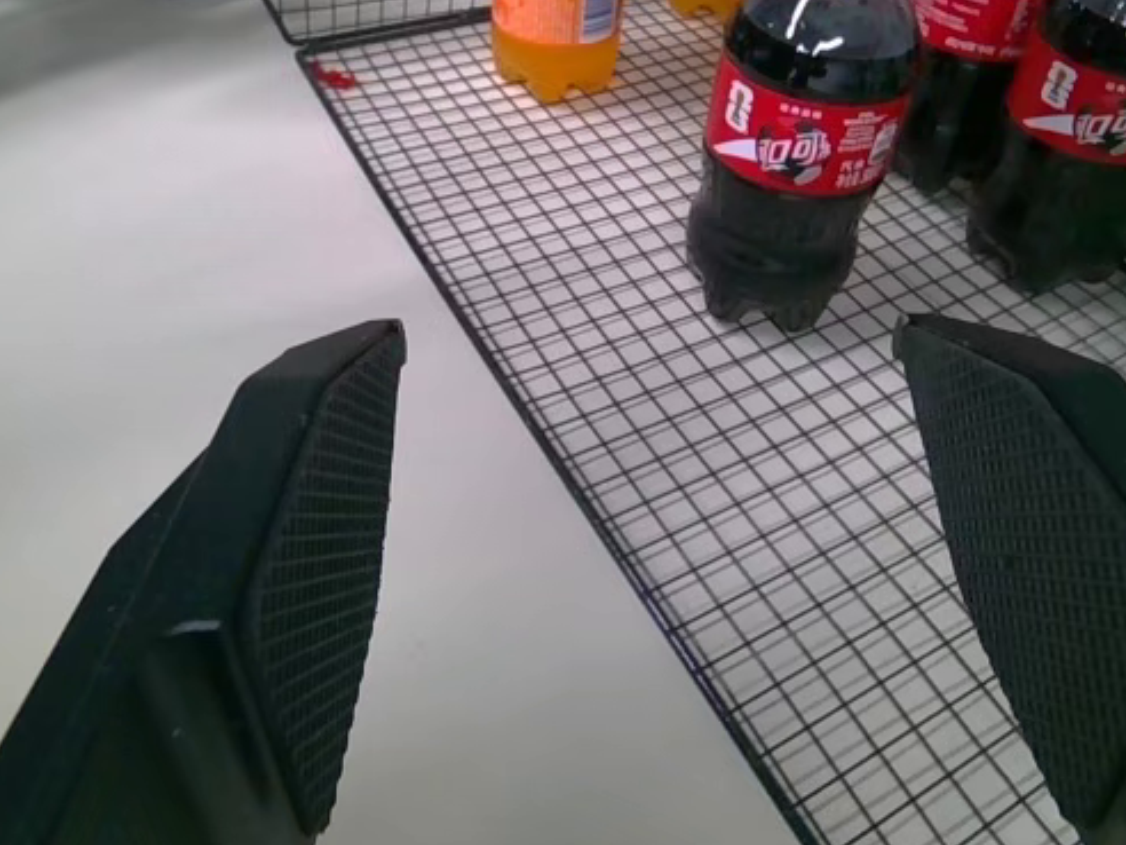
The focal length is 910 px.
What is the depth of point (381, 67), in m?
0.450
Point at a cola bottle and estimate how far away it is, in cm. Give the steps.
Position in the image: (815, 72)
Edges: (719, 62), (905, 108)
Size in pixels = √((905 - 719)² + (108 - 62)²) = 192 px
Physical size ≈ 5.9 cm
Depth = focal length × physical size / size in pixels = 910 × 5.9 / 192 = 28.0 cm
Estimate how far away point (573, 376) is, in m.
0.312
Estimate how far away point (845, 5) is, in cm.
26.1
